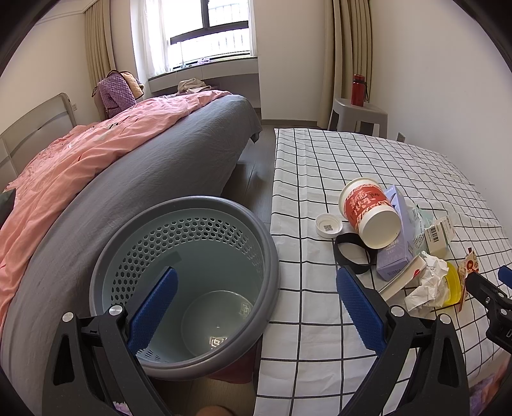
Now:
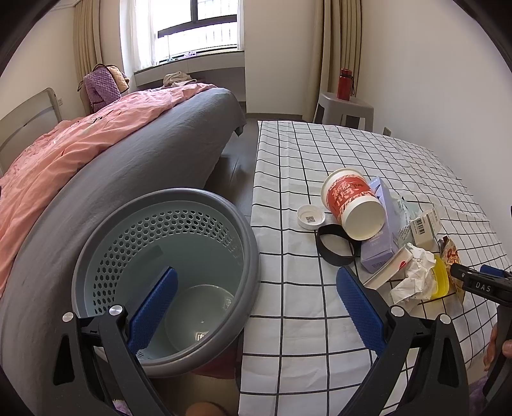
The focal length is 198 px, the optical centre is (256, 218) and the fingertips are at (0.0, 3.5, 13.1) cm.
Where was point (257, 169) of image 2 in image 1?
[275, 178]
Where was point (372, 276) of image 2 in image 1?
[387, 283]
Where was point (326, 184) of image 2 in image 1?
[343, 193]
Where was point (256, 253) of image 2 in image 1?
[276, 261]
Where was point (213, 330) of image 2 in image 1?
[233, 335]
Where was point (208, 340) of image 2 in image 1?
[227, 346]
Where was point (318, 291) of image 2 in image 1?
[336, 299]
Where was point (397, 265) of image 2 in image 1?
[411, 273]
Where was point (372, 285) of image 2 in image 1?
[386, 293]
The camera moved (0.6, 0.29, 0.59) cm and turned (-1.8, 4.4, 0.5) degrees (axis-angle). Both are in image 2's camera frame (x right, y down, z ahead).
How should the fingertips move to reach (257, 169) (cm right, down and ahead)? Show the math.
Same point in image 1: (275, 178)
Lens distortion: small
Without the rotation = (275, 178) rotated by (1.8, -4.4, -0.5) degrees = (259, 172)
Shift in y = 172 - 169 = 3 px, too small to triangulate
Estimated depth ≈ 33.6 cm
Right of the camera ≈ 0.0 cm
Down from the camera ≈ -8.5 cm
From the fingertips = (right, down, depth) - fingertips = (0.0, -8.5, 33.6) - (0.0, 3.5, 13.1) = (0.0, -12.0, 20.5) cm
Would the fingertips close on that exact spot? no
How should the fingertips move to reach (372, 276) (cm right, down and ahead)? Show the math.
Same point in image 1: (387, 283)
Lens distortion: too large to triangulate
Estimated depth ≈ 20.2 cm
Right of the camera ≈ 13.9 cm
Down from the camera ≈ 7.0 cm
From the fingertips = (right, down, depth) - fingertips = (13.9, 7.0, 20.2) - (0.0, 3.5, 13.1) = (13.9, 3.5, 7.1) cm
Would the fingertips close on that exact spot? no
